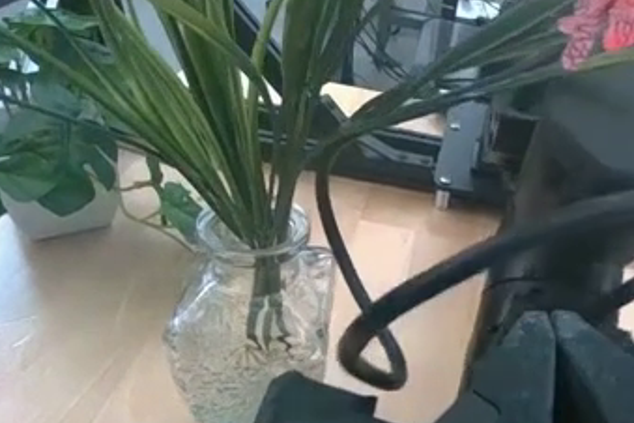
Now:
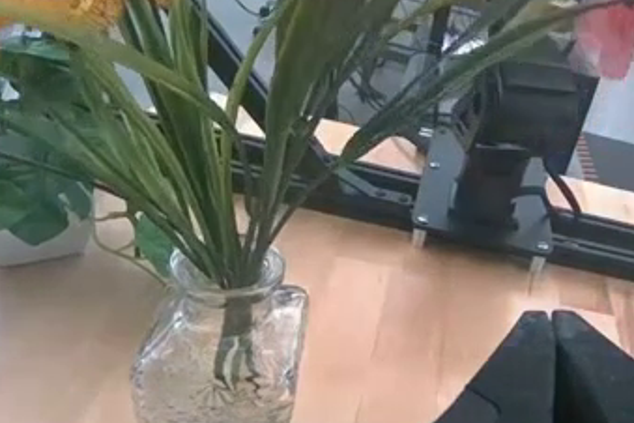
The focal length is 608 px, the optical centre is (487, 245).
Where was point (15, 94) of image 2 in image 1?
[35, 67]
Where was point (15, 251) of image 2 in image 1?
[46, 223]
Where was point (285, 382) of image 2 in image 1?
[316, 341]
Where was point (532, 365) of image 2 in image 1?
on the gripper
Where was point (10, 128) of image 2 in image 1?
[31, 99]
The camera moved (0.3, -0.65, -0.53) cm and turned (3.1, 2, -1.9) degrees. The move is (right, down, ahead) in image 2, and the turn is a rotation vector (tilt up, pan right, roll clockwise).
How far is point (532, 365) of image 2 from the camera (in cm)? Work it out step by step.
Match in image 1: it moves with the camera, so can't triangulate
Depth ≈ 8.3 cm
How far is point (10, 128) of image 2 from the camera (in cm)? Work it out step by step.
Match in image 1: (31, 99)
Lens distortion: too large to triangulate
Depth ≈ 33.3 cm
